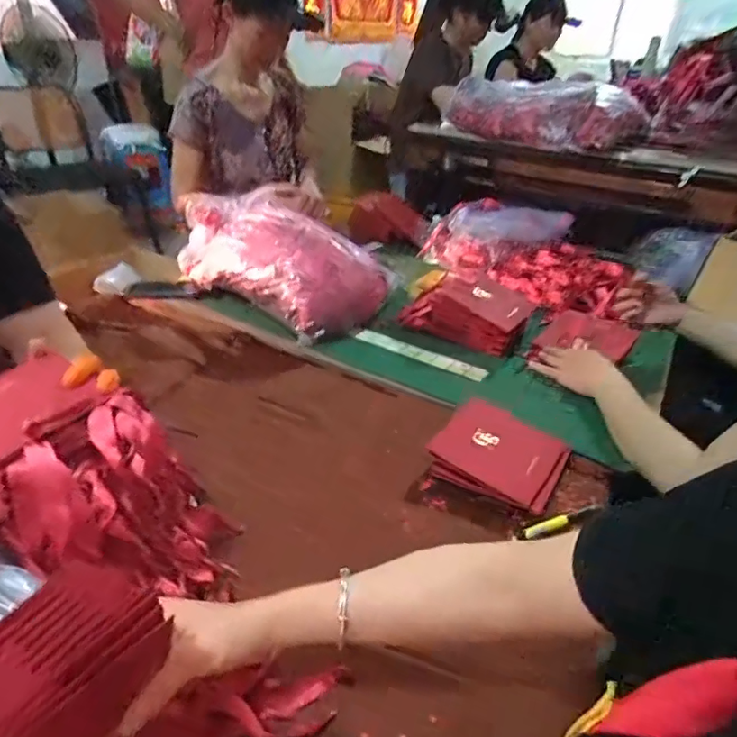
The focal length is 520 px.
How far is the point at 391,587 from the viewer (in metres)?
0.40

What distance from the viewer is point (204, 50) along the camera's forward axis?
153.7 centimetres

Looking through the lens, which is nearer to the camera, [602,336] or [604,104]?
[602,336]

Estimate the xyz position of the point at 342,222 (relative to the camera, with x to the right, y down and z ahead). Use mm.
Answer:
(-81, -462, 1652)

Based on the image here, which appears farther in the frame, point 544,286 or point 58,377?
point 544,286

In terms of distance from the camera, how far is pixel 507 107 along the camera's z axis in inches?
58.77

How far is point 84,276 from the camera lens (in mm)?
1595

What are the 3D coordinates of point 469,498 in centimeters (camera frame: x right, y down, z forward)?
(12.3, 15.8, 63.7)

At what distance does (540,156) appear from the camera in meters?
1.39

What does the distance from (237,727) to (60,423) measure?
0.926 feet

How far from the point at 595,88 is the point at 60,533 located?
1.58m

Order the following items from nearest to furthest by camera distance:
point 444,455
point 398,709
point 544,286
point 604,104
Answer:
point 398,709, point 444,455, point 544,286, point 604,104

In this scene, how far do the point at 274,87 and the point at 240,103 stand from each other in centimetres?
13.9

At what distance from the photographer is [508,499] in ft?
2.06

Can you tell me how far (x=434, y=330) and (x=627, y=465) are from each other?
401mm

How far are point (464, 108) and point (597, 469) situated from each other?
130.9 cm

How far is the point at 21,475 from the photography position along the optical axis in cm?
40.6

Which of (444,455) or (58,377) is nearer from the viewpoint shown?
(58,377)

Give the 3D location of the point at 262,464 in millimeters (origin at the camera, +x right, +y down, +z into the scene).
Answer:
(-135, 123, 670)

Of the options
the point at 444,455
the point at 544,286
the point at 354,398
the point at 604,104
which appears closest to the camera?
the point at 444,455

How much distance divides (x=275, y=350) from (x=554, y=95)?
1077mm

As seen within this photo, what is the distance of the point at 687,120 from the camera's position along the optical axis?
1.36 m

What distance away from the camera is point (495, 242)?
128.9cm
